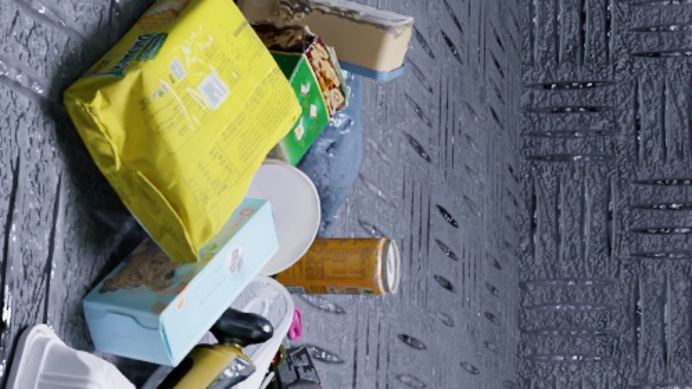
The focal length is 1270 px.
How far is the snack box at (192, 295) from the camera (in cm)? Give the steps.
Endpoints: (106, 354), (263, 198)
Physical size ≈ 17.4 cm
Size in the image = √((263 − 106)² + (354 − 198)²) = 221 px
Depth = focal length × physical size / size in the image = 1270 × 17.4 / 221 = 100.0 cm
